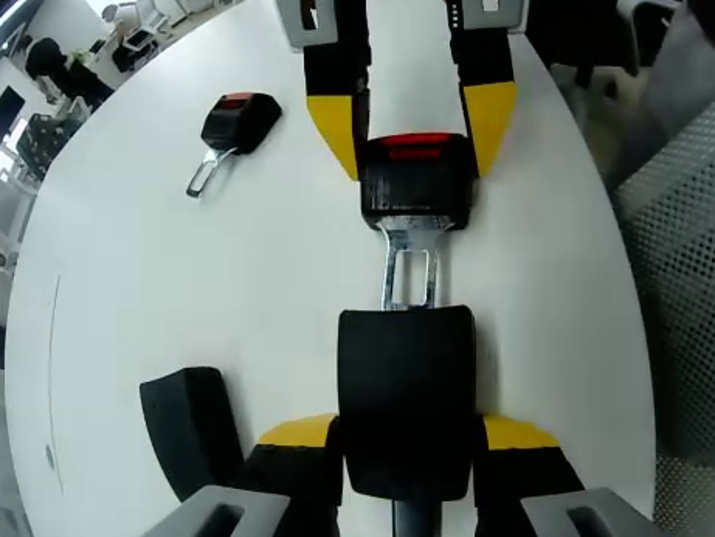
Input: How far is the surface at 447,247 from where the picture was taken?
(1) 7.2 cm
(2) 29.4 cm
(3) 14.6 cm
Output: 3
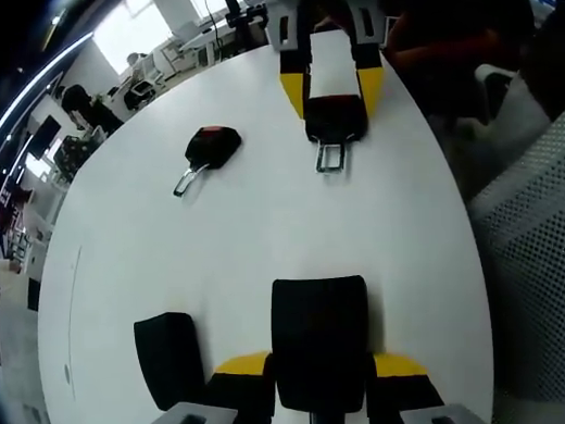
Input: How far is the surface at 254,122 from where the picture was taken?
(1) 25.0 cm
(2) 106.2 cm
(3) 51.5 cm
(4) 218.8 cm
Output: 1
